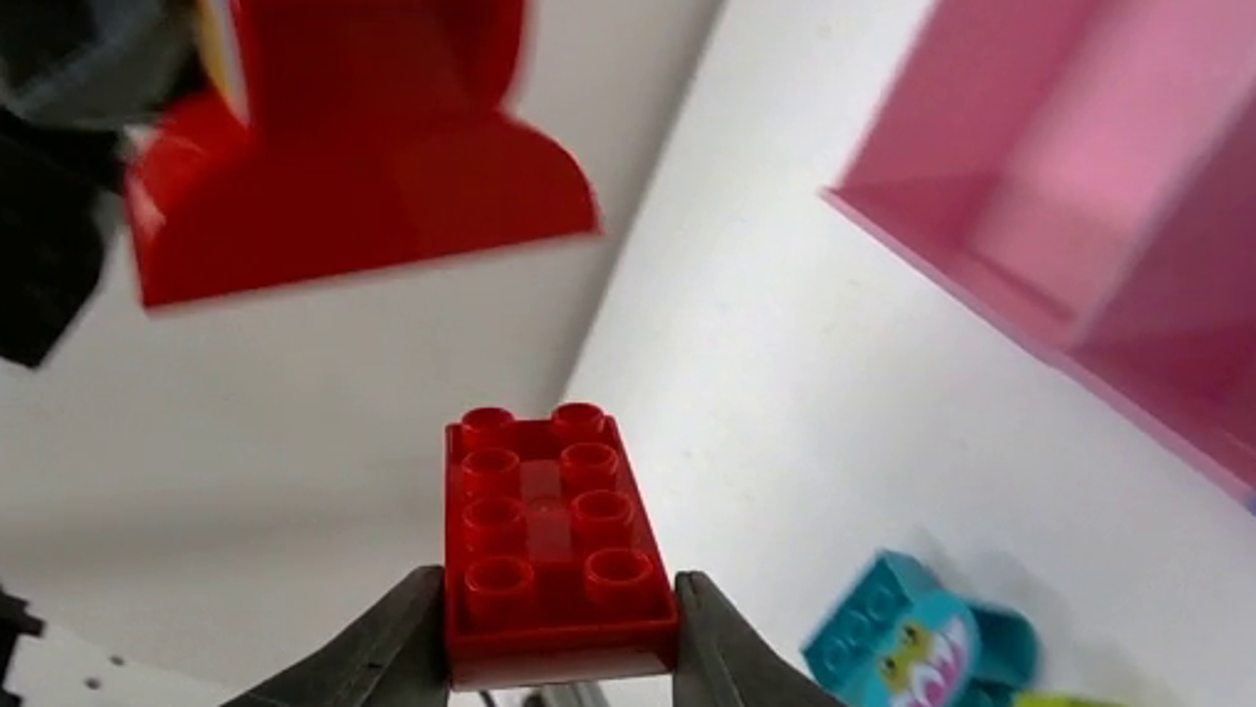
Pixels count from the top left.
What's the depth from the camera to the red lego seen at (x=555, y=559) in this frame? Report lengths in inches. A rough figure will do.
6 in

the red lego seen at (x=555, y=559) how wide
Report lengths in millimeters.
30 mm

